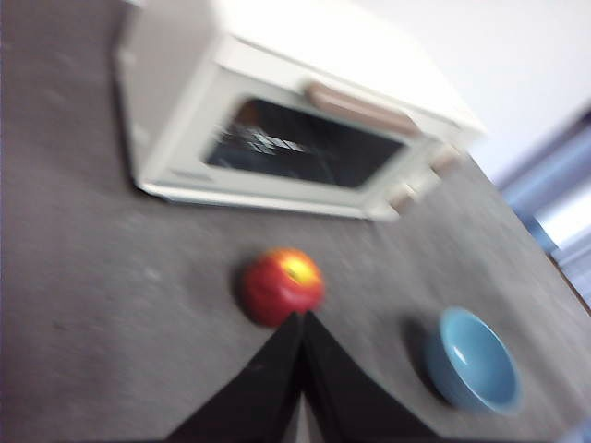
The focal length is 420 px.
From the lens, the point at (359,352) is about 0.459 m away.
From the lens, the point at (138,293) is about 0.356 m away.
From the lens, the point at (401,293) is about 0.569 m away.
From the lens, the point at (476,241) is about 0.811 m away.
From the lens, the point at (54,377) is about 0.284 m away.
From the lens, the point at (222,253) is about 0.433 m away.
